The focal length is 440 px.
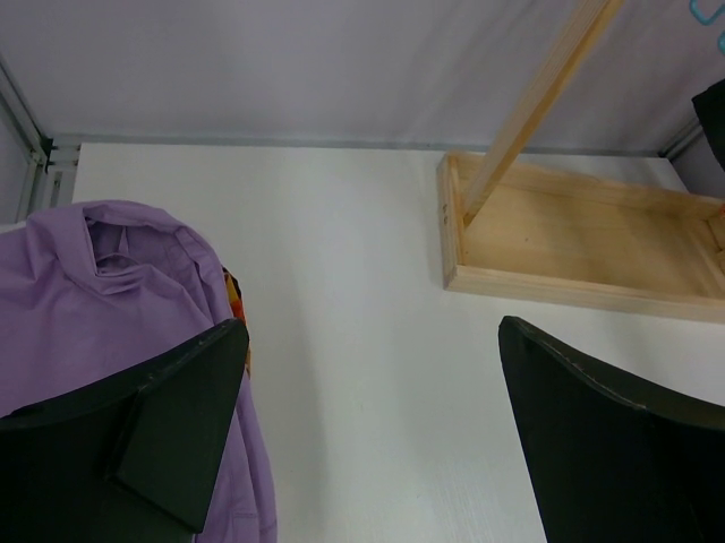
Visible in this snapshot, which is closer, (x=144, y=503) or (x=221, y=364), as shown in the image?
(x=144, y=503)

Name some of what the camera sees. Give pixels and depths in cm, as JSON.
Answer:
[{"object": "purple shirt", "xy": [101, 293], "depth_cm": 31.1}]

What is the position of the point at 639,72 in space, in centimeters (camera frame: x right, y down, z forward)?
(46.8, -34.4, 75.5)

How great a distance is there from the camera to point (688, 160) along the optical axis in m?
0.92

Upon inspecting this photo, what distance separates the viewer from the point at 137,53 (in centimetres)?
56.5

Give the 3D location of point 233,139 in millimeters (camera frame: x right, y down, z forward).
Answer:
(-216, -213, 709)

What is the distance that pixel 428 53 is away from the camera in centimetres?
64.9

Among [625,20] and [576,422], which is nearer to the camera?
[576,422]

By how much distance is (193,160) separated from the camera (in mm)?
669

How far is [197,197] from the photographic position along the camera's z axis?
0.64 meters

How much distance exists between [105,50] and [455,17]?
46.2 centimetres

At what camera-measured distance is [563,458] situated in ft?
0.32

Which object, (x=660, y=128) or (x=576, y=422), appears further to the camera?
(x=660, y=128)

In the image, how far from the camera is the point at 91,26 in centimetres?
52.6

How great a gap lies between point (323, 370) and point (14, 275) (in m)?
0.34

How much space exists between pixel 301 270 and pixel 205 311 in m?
0.28

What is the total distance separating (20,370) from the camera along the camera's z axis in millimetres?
297

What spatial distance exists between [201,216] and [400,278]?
0.30 m
